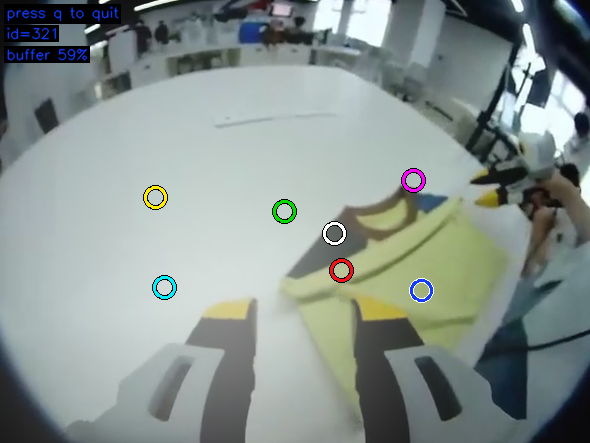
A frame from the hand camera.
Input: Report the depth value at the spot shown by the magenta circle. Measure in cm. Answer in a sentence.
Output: The camera sees the spot shown by the magenta circle at a depth of 34.4 cm.
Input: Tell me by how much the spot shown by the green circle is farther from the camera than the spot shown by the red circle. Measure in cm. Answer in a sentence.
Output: Seen from the camera, the spot shown by the green circle lies further off than the spot shown by the red circle by about 5.7 cm.
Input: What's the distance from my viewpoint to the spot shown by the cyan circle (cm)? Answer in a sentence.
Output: The distance between the lens and the spot shown by the cyan circle is 18.4 cm.
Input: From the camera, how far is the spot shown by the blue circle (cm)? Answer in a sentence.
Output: The picture puts the spot shown by the blue circle at a depth of 20.7 cm.
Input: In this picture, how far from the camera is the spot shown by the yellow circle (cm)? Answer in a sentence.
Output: Seen from the camera, the spot shown by the yellow circle lies at a depth of 25.5 cm.
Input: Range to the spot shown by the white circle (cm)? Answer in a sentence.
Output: In camera coordinates, the spot shown by the white circle has a depth of 25.0 cm.
